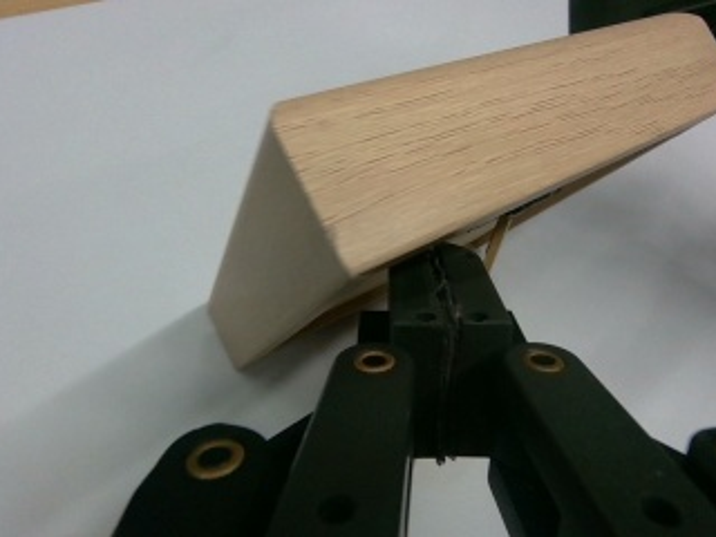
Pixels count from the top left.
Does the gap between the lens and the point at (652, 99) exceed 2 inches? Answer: yes
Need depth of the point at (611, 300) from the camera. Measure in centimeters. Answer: ~21.5 centimeters
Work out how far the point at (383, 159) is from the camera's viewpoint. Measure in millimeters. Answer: ~76 millimeters
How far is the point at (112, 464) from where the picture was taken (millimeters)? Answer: ~149 millimeters
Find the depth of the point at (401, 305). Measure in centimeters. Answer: ~7.9 centimeters
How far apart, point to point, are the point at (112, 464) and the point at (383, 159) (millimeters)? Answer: ~131 millimeters
